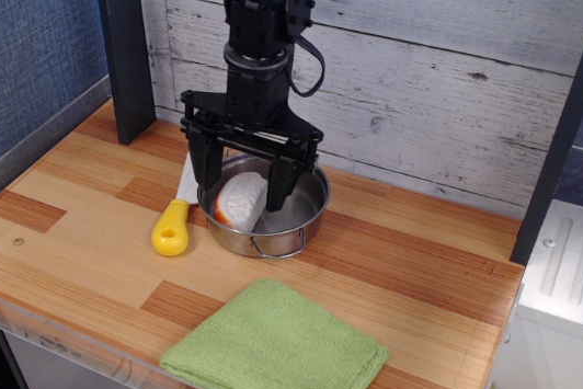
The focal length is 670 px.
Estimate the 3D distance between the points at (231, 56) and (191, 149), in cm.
8.2
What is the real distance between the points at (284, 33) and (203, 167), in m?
0.117
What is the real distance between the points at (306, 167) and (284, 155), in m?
0.018
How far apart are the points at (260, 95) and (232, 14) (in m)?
0.052
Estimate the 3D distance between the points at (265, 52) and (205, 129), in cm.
8.2
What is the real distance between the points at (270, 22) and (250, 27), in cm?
1.4
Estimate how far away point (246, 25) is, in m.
0.392
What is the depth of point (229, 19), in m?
0.407
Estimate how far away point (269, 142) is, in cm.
45.5
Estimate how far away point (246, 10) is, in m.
0.386
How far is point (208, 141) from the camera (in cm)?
46.2
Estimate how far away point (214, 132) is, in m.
0.462
